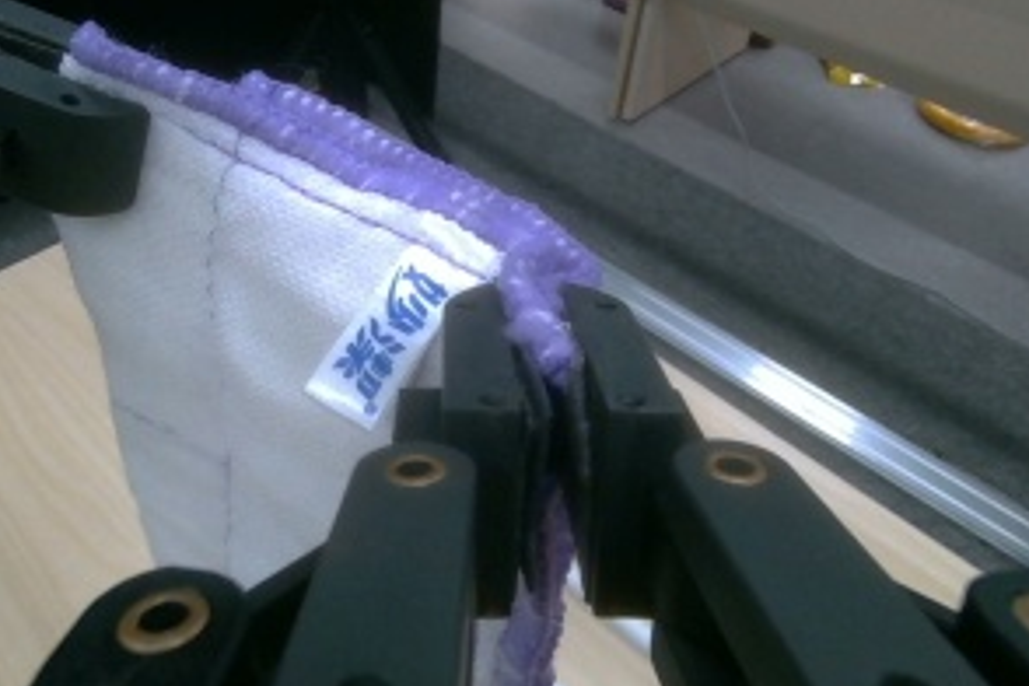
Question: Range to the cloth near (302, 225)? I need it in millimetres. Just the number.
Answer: 114

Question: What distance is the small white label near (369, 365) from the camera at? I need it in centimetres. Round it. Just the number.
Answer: 10

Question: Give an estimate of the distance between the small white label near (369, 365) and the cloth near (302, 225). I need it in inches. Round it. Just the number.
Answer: 1

